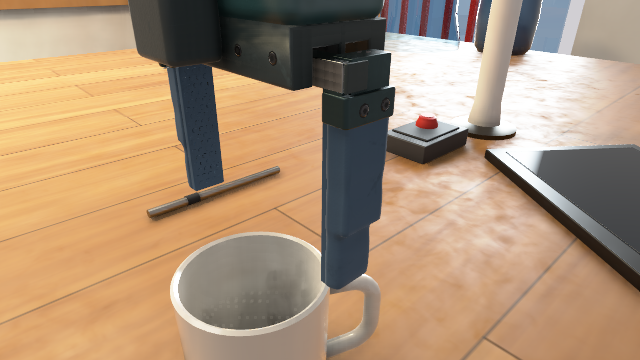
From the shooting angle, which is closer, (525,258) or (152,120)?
(525,258)

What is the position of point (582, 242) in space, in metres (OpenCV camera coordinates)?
(0.270, 0.064, 0.429)

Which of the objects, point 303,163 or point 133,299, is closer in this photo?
point 133,299

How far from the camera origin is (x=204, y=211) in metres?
0.48

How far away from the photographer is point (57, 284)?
364mm

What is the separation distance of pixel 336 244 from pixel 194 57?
0.09m

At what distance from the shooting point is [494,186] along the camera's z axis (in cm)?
54.1

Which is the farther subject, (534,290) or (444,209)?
(444,209)

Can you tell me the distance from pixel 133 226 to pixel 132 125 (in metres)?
0.35

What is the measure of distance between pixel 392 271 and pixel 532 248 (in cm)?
15.2

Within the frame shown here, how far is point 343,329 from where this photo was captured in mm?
321

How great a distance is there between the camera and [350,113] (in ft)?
0.44

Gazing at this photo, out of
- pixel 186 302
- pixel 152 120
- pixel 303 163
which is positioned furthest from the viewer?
pixel 152 120

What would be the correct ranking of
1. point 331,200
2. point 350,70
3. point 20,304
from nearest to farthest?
point 350,70, point 331,200, point 20,304

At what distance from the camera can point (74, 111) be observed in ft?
2.66

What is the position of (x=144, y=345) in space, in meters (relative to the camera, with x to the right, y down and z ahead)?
(-0.129, 0.121, 0.306)

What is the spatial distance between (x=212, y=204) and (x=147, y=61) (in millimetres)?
955

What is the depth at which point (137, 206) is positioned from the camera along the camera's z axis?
486mm

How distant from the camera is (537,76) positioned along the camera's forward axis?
113.2 centimetres

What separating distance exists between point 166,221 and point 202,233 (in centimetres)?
5.1

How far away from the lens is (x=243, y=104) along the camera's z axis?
0.87m

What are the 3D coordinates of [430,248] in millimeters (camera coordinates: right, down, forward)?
(111, 69, 417)
